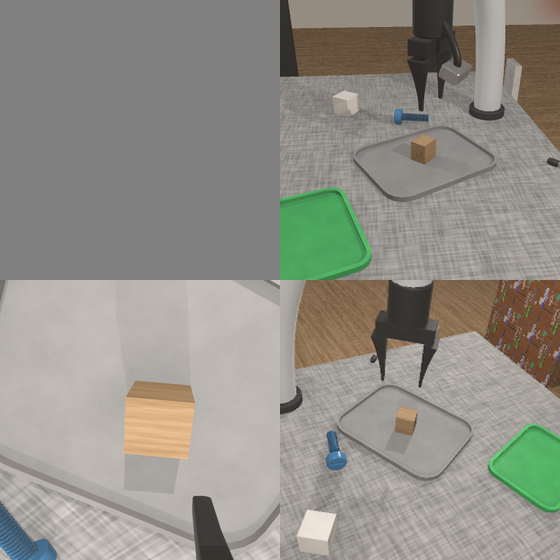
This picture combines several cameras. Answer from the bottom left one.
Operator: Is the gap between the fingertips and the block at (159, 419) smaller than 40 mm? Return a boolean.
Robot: False
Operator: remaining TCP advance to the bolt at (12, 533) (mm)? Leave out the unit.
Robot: 94
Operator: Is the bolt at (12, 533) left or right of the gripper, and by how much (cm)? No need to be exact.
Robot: 10 to the left
